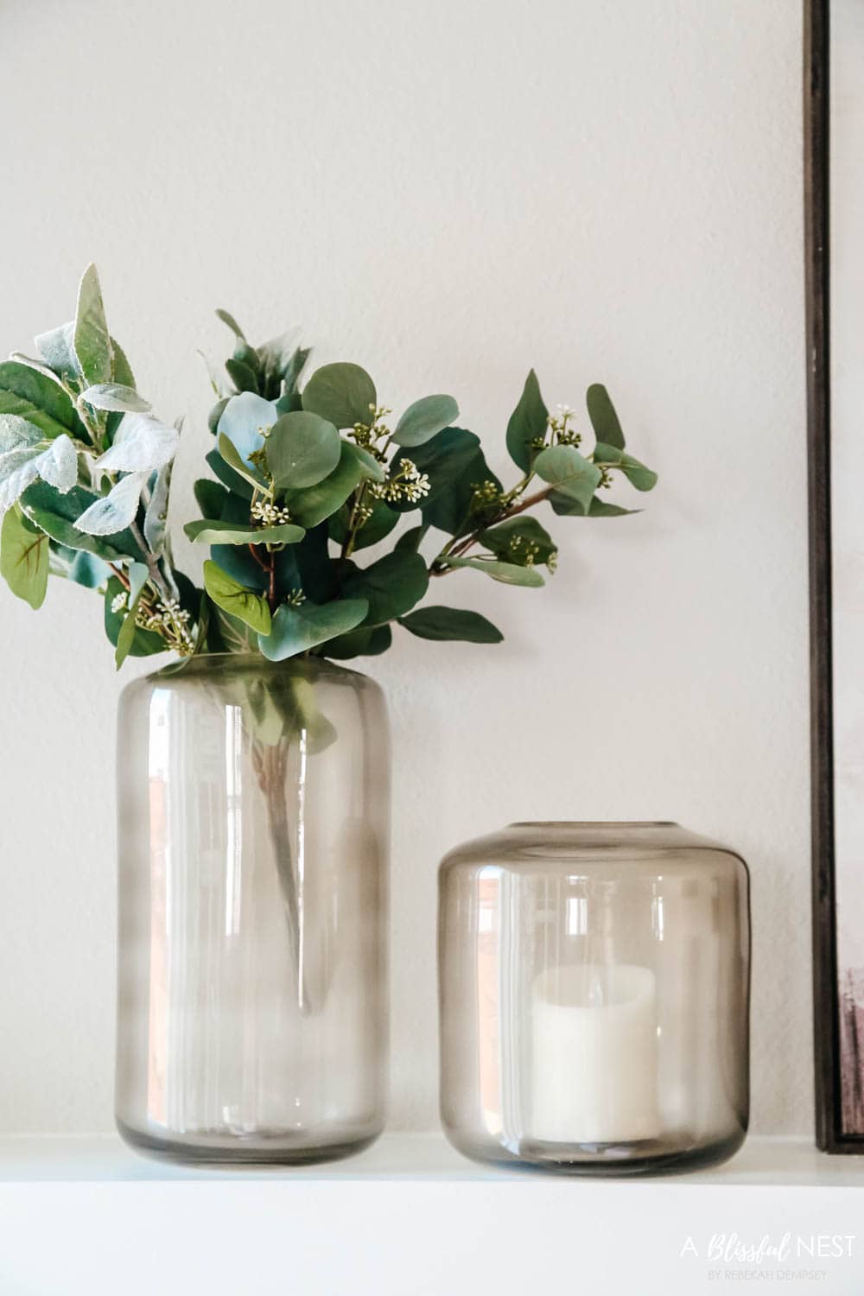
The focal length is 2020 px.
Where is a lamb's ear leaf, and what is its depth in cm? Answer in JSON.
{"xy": [92, 331], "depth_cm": 118.8}
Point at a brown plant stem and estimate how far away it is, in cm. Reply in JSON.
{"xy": [282, 845], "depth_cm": 124.2}
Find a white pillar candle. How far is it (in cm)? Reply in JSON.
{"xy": [594, 1054], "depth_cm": 119.1}
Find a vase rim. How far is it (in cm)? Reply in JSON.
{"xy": [594, 823], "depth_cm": 126.3}
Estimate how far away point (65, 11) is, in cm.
146.3
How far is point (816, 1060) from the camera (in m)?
1.313
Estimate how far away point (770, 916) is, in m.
1.362
